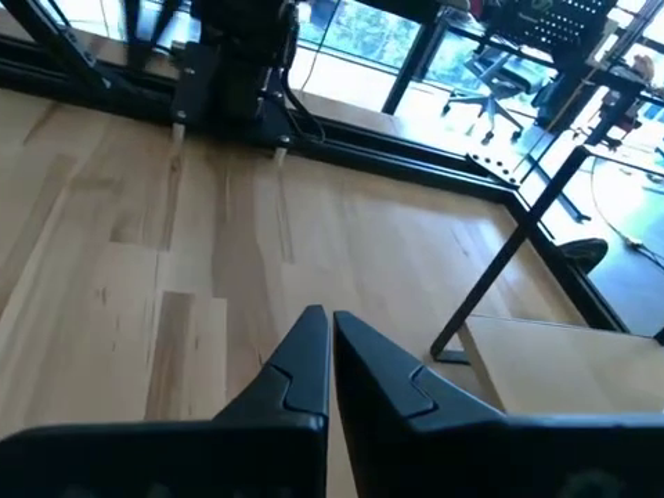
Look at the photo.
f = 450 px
Depth of the spot at pixel column 531, row 274 from the viewer? Use a full sentence.
Measured from the camera, the spot at pixel column 531, row 274 is 499 millimetres away.

Determine whether the spot at pixel column 607, row 56 or the spot at pixel column 422, row 202 is closer to the camera. Use a full sentence.
Measured from the camera, the closer of the spot at pixel column 607, row 56 and the spot at pixel column 422, row 202 is the spot at pixel column 422, row 202.

Between the spot at pixel column 382, row 367 and the spot at pixel column 630, row 356, what's the distance? Use a full sentence.
distance from the spot at pixel column 382, row 367 to the spot at pixel column 630, row 356 is roughly 377 millimetres

the depth at the spot at pixel column 630, row 356? Use a full sentence.
The spot at pixel column 630, row 356 appears at a camera distance of 369 millimetres.

